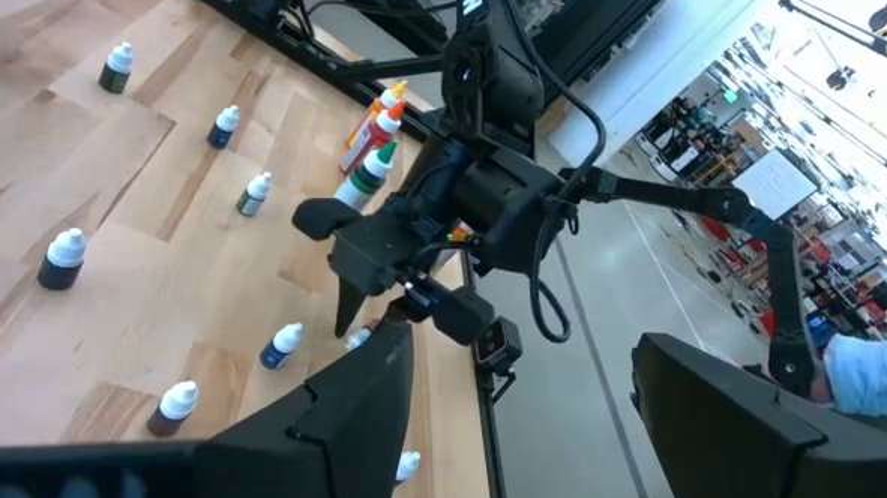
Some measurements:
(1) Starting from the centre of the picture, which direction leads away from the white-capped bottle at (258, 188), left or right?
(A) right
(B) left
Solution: (A)
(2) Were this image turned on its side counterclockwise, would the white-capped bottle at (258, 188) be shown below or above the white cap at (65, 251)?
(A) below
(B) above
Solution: (B)
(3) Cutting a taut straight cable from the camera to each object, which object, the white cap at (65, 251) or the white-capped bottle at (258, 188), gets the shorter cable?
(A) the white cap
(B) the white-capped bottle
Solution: (A)
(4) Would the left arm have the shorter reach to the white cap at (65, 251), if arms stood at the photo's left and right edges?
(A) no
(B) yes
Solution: (B)
